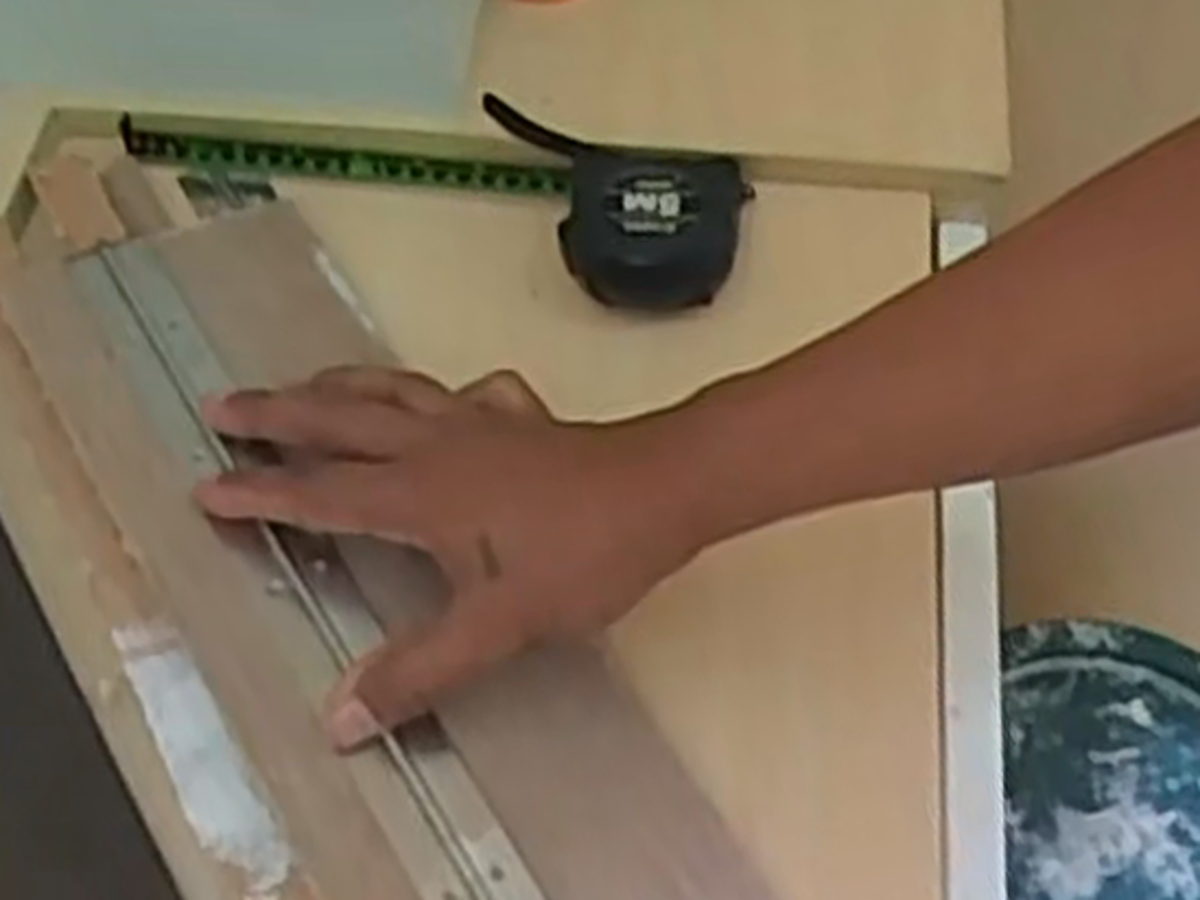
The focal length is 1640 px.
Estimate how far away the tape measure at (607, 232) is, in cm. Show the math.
Edge pixels: (123, 116), (732, 273)
Actual size ≈ 26.7 cm
Size in the image = √((732 - 123)² + (273 - 116)²) = 629 px
Distance from the camera = focal length × actual size / size in the image = 1640 × 26.7 / 629 = 69.6 cm
